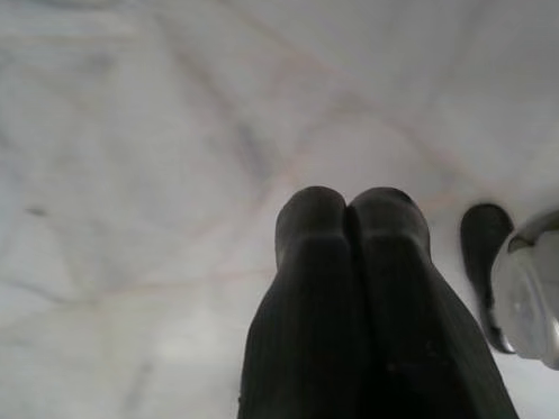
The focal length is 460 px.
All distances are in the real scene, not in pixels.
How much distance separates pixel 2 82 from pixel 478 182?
806 mm

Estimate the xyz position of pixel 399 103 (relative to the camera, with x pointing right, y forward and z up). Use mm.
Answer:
(155, 576, 136)

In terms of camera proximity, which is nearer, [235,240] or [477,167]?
[477,167]

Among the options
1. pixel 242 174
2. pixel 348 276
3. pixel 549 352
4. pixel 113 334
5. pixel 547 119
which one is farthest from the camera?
pixel 113 334

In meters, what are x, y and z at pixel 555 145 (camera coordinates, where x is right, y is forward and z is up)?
(0.340, 0.538, 0.079)

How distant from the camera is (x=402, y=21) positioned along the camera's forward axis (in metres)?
0.565

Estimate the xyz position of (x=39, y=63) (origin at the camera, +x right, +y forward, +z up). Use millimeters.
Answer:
(-405, 797, 249)

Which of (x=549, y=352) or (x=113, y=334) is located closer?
(x=549, y=352)

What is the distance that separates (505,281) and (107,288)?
588 millimetres

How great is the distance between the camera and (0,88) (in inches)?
32.78

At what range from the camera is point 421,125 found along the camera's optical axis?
22.55 inches

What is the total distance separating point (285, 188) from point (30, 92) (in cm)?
50.0

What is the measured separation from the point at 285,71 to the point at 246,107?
2.80 inches

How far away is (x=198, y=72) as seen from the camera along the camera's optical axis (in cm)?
63.9

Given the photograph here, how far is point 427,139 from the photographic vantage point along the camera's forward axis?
1.880 ft

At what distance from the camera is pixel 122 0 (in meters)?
0.683

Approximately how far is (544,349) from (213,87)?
515mm

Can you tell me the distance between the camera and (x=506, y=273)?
31.2 centimetres

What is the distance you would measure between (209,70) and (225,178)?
0.150 metres

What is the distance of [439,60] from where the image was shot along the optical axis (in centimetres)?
55.9

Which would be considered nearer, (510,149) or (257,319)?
(257,319)

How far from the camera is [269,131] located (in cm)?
62.3

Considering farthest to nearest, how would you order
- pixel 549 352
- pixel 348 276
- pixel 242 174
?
pixel 242 174
pixel 549 352
pixel 348 276
